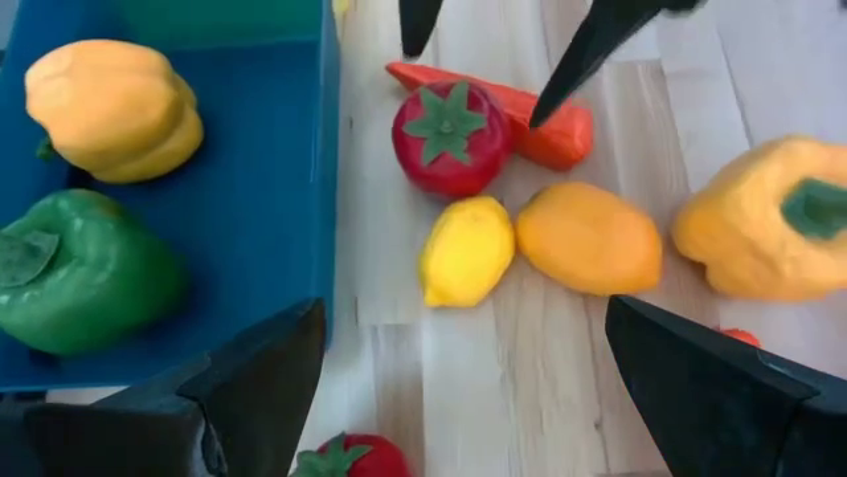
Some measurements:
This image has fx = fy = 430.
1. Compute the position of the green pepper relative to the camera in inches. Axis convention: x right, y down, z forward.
(-6.1, 0.6, 7.7)
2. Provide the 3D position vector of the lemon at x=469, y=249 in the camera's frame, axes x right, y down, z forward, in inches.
(0.8, 0.1, 8.8)
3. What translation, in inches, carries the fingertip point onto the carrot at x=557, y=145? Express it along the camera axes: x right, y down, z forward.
(2.7, -3.1, 5.8)
